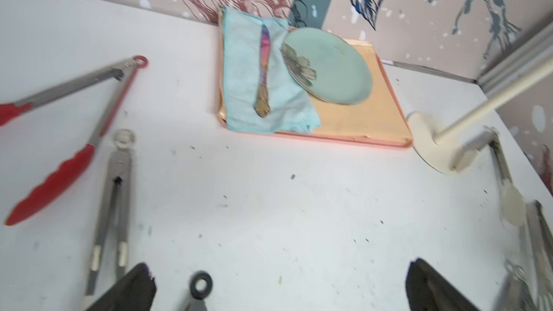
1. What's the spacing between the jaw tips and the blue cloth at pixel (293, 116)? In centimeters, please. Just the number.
31.3
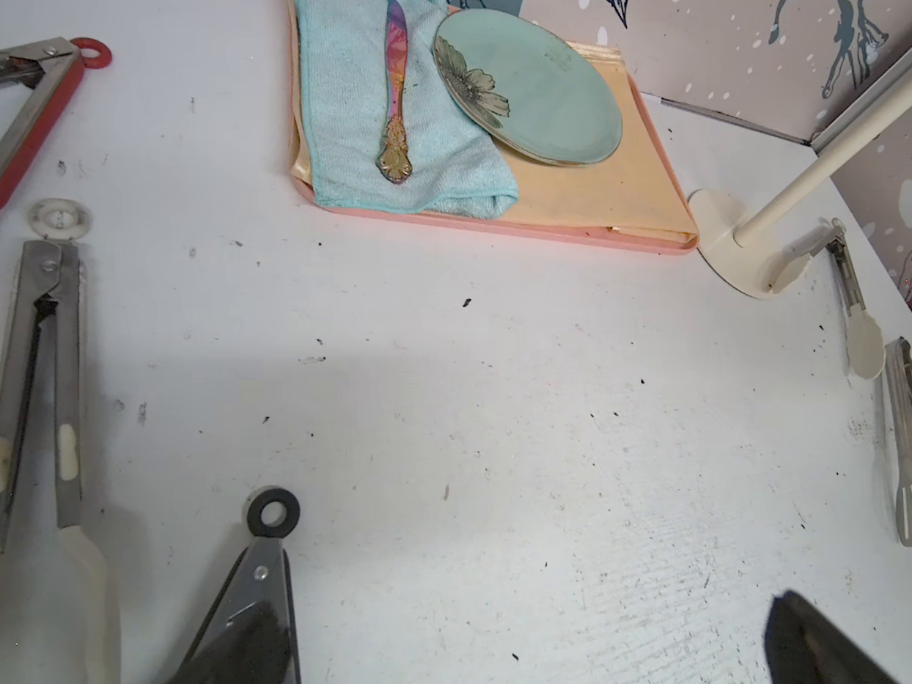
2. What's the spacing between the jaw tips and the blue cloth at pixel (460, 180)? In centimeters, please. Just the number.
31.1
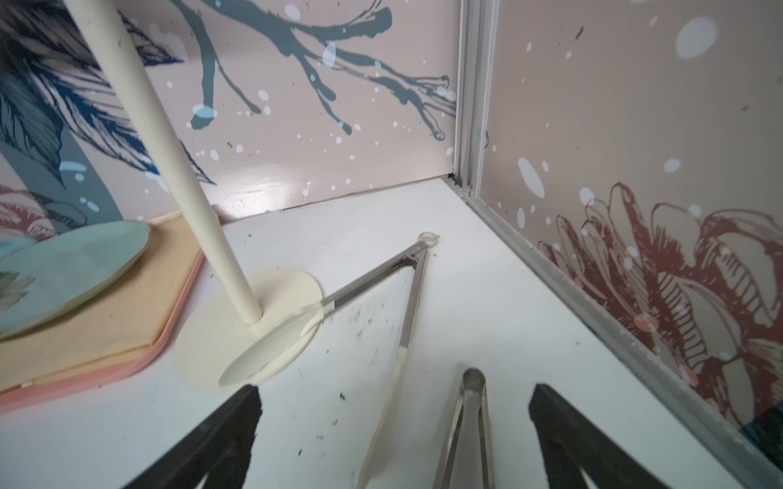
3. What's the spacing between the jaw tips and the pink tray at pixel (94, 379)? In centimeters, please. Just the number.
29.3
